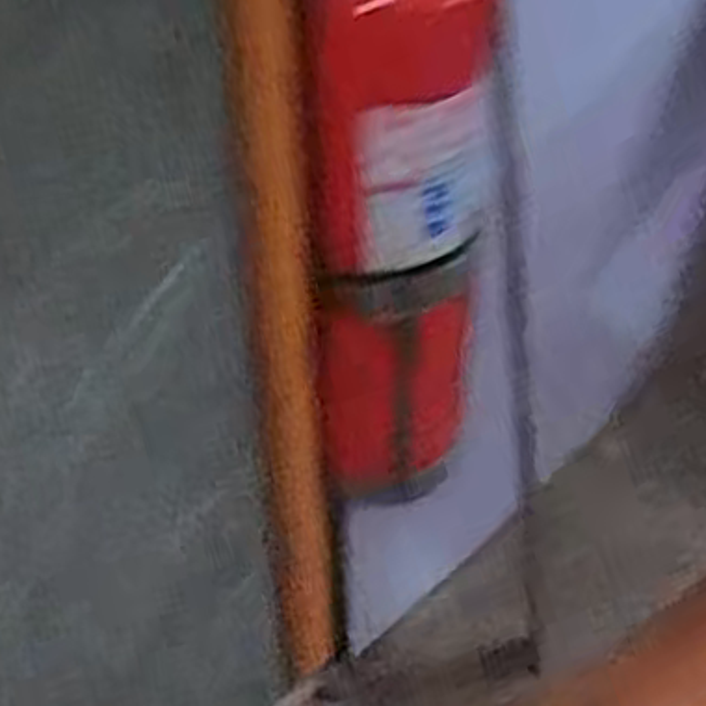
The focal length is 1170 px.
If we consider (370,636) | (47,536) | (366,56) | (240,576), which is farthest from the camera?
(370,636)

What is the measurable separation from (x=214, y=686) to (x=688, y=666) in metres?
0.67

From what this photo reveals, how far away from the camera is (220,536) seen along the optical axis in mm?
910

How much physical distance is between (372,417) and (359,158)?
0.961 ft

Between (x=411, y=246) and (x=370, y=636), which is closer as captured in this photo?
(x=411, y=246)

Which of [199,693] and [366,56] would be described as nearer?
[366,56]

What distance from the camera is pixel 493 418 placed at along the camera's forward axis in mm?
1573

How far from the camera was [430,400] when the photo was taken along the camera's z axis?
3.721 feet

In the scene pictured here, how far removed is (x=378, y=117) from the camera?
2.925 feet

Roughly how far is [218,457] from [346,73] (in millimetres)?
292

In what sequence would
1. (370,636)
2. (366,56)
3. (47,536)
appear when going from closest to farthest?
(47,536), (366,56), (370,636)

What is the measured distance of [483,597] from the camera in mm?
1817

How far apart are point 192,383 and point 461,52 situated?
1.101 feet

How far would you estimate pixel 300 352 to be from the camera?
0.95m

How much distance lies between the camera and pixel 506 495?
1.71m

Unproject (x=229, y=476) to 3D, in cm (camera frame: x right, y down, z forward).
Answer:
(-9.2, 9.4, 88.3)

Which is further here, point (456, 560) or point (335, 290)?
point (456, 560)

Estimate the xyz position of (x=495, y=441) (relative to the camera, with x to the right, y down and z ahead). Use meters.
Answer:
(0.199, 0.124, 1.619)

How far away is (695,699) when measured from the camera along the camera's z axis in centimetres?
38.1

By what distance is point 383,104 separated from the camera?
0.89 m

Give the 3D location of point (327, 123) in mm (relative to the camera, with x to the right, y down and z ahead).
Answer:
(-17, -164, 866)

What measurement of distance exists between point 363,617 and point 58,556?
3.103 feet

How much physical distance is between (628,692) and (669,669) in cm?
1.7
